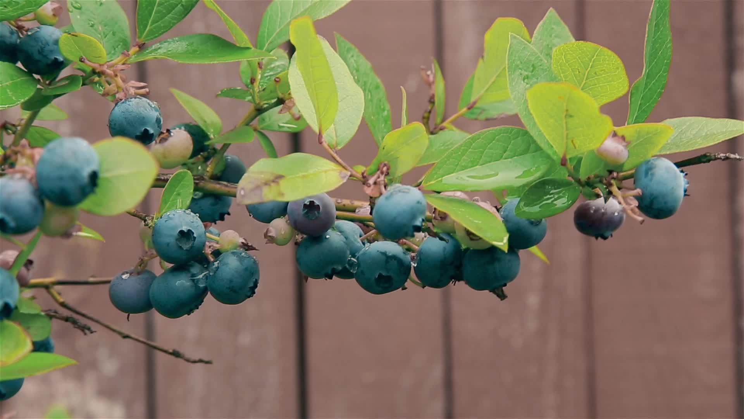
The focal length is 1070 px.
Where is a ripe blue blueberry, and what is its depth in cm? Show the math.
Pixel: (68, 171)
Edges: (56, 203), (79, 137)
Span in pixels = sqrt((79 - 56)**2 + (203 - 137)**2) = 70 px
Physical span ~ 1.4 cm
Distance = focal length * physical span / span in pixels = 1070 * 1.4 / 70 = 21.4 cm
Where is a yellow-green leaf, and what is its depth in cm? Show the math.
Pixel: (567, 118)
Edges: (530, 88), (601, 143)
Span in pixels = sqrt((601 - 530)**2 + (143 - 88)**2) = 90 px
Physical span ~ 2.0 cm
Distance = focal length * physical span / span in pixels = 1070 * 2.0 / 90 = 23.8 cm
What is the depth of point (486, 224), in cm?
24.2
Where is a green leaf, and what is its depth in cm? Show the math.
Pixel: (198, 50)
Edges: (134, 54), (271, 56)
Span in pixels = sqrt((271 - 134)**2 + (56 - 54)**2) = 137 px
Physical span ~ 3.6 cm
Distance = focal length * physical span / span in pixels = 1070 * 3.6 / 137 = 28.1 cm
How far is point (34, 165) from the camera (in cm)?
21.7
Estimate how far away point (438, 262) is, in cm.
27.2
